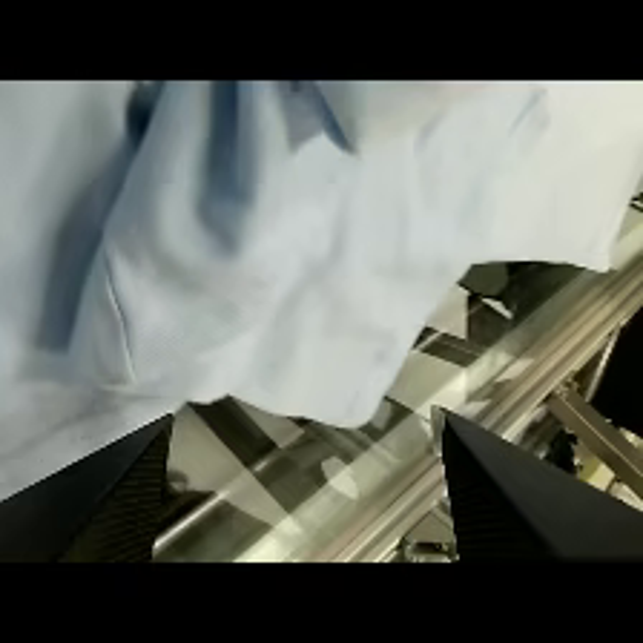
farther of the point at (262, 365) and the point at (190, 360) = point at (262, 365)
the point at (454, 262)-the point at (127, 320) closer to camera = point at (127, 320)
the point at (153, 142) camera range (metres) = 0.173
